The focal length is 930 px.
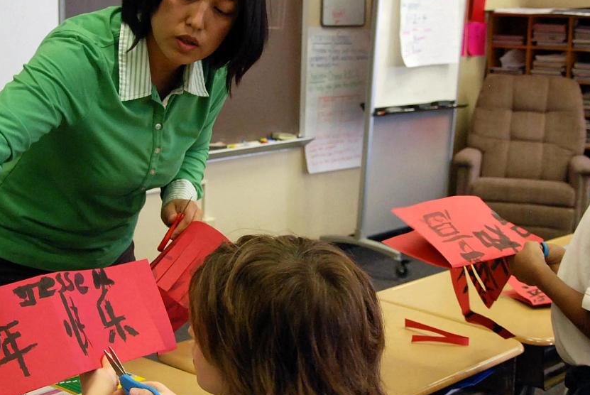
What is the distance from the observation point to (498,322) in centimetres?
197

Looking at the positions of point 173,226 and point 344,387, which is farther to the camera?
point 173,226

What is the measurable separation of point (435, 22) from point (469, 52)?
0.94 m

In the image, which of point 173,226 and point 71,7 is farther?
point 71,7

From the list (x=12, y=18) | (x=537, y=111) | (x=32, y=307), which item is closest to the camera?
(x=32, y=307)

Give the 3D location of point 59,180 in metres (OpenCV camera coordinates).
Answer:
(-0.39, -0.03, 1.56)

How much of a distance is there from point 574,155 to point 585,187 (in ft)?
0.70

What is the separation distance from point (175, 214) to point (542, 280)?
659mm

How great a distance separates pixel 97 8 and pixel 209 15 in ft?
6.88

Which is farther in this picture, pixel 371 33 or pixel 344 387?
pixel 371 33

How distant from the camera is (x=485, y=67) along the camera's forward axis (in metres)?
5.79

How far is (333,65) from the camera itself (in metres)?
4.58

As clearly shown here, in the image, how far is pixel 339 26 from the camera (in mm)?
4560

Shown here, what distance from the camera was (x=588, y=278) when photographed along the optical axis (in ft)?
4.88

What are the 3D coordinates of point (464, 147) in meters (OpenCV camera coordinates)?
(1.05, -0.31, 5.76)

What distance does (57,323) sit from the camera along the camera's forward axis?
1273 mm

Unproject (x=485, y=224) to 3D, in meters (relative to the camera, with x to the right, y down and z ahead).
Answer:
(0.36, 0.05, 1.77)

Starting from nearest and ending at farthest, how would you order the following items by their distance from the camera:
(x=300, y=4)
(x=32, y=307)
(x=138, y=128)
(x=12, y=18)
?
1. (x=32, y=307)
2. (x=138, y=128)
3. (x=12, y=18)
4. (x=300, y=4)

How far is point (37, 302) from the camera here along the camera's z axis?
1267mm

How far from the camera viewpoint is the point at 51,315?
127 cm

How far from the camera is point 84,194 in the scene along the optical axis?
5.16 ft

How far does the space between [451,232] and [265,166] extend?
8.91 feet

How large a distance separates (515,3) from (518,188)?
179 cm
